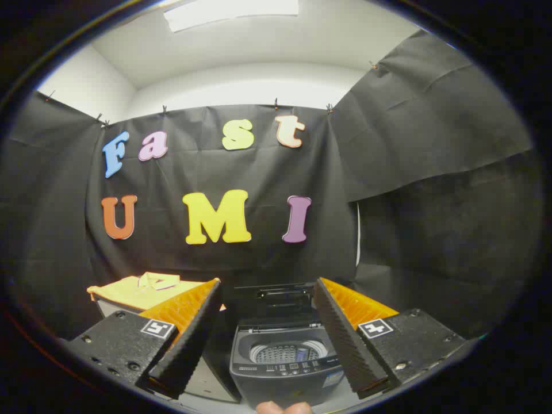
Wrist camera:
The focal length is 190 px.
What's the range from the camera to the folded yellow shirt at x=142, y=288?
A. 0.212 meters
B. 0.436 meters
B
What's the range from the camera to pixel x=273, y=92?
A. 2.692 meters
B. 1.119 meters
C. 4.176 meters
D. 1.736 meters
B
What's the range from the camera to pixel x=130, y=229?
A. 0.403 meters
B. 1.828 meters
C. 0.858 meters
C
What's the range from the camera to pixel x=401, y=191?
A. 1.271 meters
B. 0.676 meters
B
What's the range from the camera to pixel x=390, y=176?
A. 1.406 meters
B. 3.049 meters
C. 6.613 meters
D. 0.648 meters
D
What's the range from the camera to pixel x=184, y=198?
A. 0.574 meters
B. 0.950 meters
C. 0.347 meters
B
